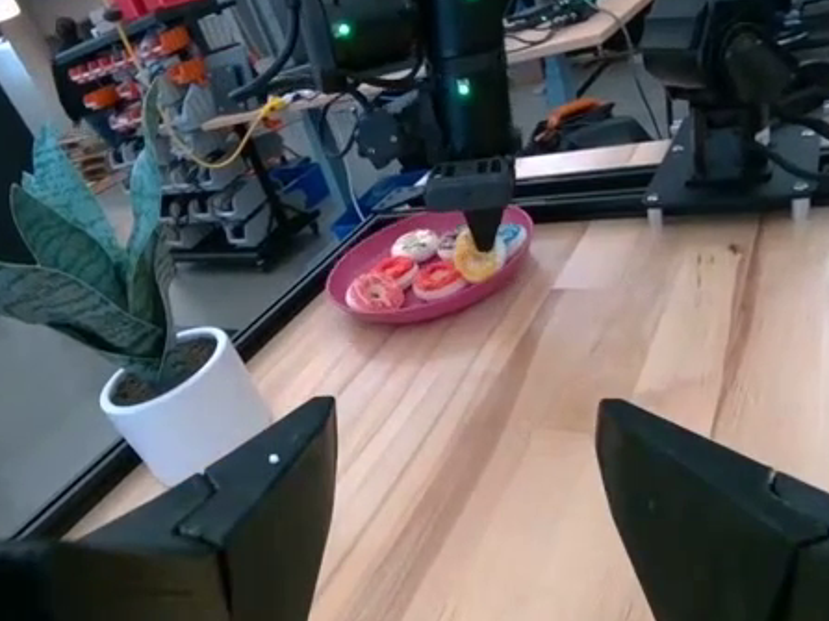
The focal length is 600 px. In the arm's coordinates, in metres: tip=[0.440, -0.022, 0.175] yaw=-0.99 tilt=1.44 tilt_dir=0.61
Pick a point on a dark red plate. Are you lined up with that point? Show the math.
Dark red plate: at (408, 312)
Spot straight below the gripper: below the image
Gap right in the image ≈ -0.055 m
Gap up in the image ≈ 0.352 m
Image right, in the arm's axes = (cos(yaw), sin(yaw)) = (cos(-0.99), sin(-0.99)) = (0.549, -0.836)
Image up, in the arm's axes = (-sin(yaw), cos(yaw)) = (0.836, 0.549)
Move = gap right · image right + gap up · image up = -0.055 · (0.549, -0.836) + 0.352 · (0.836, 0.549) = (0.264, 0.239) m
New position = tip + move = (0.440, -0.022) + (0.264, 0.239) = (0.704, 0.217) m
Length of the move = √(0.264² + 0.239²) = 0.356 m
Lined up (within 0.02 m)? 0.356 ≥ 0.02, so no
